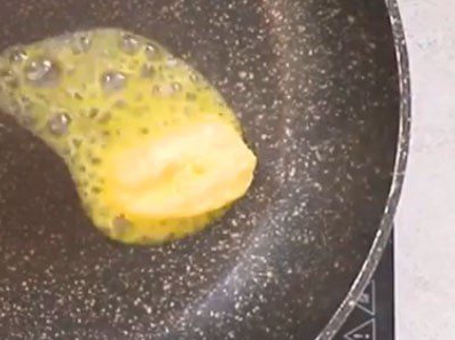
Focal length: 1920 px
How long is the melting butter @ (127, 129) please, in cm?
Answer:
10.6
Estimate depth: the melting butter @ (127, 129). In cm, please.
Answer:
75.8
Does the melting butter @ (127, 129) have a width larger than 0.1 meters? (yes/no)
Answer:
no
